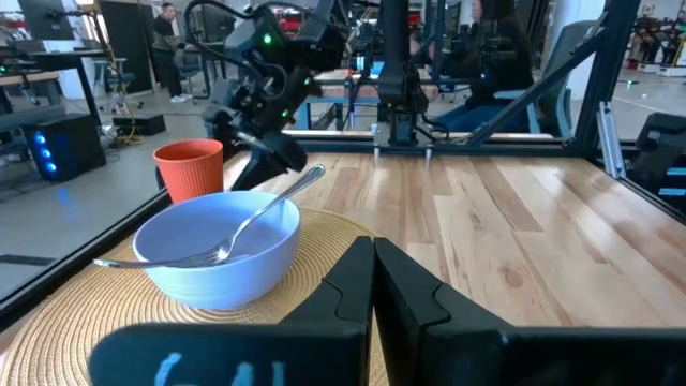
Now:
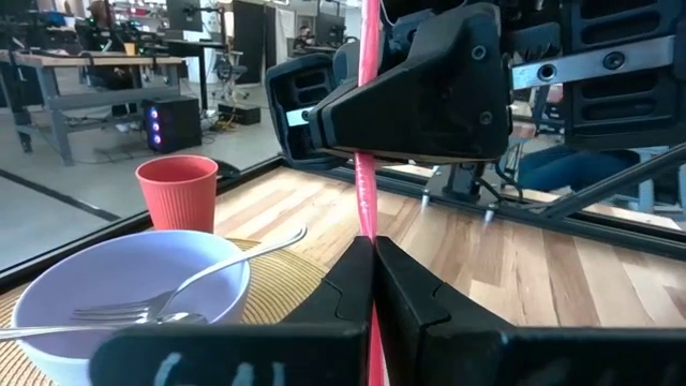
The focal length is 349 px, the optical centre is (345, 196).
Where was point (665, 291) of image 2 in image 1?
[553, 176]
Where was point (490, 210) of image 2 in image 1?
[429, 149]
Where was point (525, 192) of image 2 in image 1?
[450, 133]
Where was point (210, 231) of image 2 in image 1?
hidden
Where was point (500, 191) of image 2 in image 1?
[431, 135]
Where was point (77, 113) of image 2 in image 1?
out of view
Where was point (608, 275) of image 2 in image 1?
[519, 174]
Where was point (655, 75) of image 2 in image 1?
moved
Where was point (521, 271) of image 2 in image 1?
[464, 184]
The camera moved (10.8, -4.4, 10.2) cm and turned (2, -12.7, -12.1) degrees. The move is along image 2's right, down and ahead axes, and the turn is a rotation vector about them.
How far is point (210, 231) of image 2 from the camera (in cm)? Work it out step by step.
In image 1: hidden, so can't triangulate
Depth by eye ≈ 43.1 cm
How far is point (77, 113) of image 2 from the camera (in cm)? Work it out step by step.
In image 1: out of view, so can't triangulate
Depth by eye ≈ 360.2 cm
